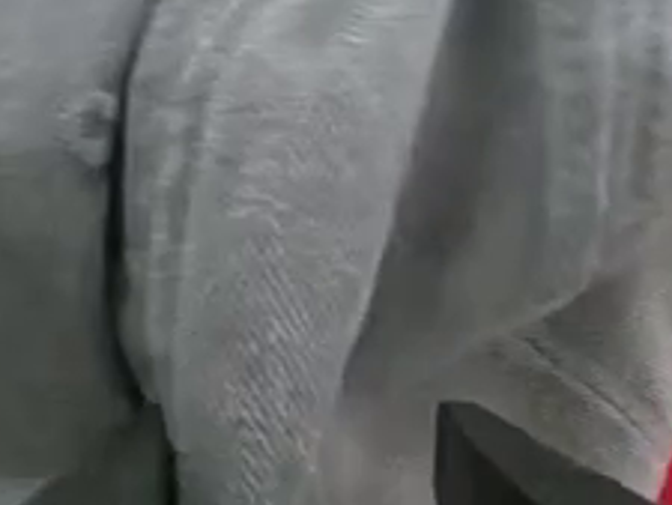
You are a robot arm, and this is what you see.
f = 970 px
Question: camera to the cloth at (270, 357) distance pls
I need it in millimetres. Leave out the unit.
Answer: 91

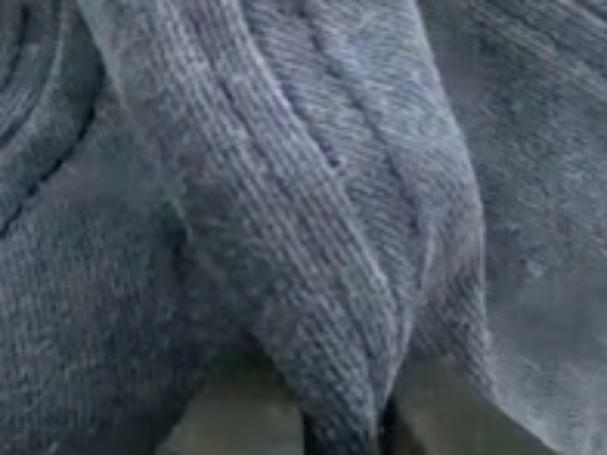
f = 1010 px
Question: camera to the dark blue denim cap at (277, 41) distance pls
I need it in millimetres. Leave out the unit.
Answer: 97

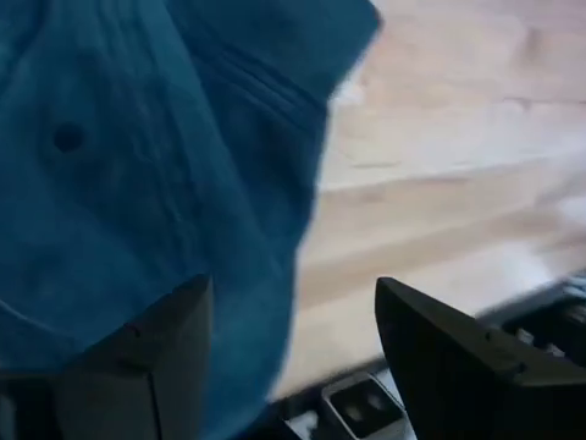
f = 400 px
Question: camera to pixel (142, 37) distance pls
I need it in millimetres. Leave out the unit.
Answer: 147

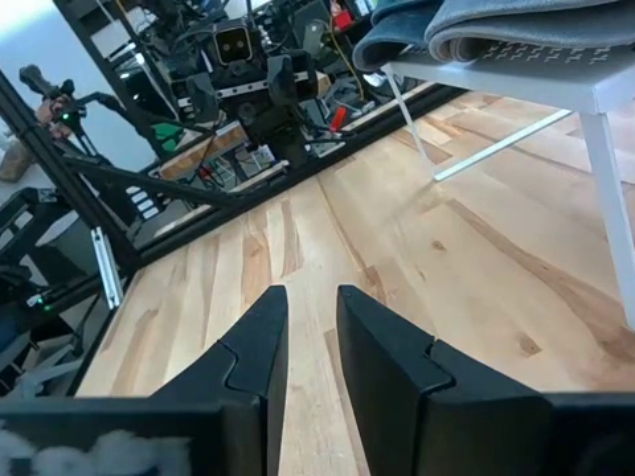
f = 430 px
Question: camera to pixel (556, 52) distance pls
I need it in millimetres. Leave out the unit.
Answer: 220

